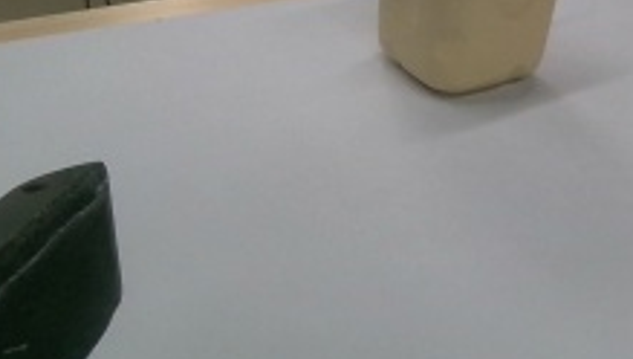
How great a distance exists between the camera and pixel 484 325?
0.220 meters

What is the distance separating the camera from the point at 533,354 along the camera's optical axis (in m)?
0.210

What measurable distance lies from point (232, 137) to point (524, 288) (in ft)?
0.521

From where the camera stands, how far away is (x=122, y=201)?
0.278 meters

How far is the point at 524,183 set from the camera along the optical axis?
0.286m

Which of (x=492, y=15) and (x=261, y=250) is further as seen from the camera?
(x=492, y=15)

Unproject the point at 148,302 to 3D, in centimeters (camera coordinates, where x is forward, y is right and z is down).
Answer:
(23.1, -6.0, 4.4)

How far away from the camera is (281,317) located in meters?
0.224

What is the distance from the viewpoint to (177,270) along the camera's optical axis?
0.243m

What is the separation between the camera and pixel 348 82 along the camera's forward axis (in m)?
0.365

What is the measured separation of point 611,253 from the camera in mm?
248

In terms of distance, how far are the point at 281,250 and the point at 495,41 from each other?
17.1cm

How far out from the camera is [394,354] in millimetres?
211

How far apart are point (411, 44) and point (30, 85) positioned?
218 mm

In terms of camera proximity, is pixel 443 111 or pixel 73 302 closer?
pixel 73 302

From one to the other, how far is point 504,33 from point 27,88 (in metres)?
0.267

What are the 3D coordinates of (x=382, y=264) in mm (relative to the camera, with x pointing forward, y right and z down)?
(245, 26, 33)

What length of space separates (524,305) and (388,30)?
195mm

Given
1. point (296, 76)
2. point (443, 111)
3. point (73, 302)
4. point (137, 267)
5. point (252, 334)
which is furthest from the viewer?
point (296, 76)

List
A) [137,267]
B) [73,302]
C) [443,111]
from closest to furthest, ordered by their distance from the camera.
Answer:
[73,302], [137,267], [443,111]

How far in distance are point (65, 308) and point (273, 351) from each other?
0.457ft

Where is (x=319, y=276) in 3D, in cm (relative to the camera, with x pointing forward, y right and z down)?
(24.0, 0.1, 3.6)

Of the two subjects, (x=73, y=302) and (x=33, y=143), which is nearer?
(x=73, y=302)
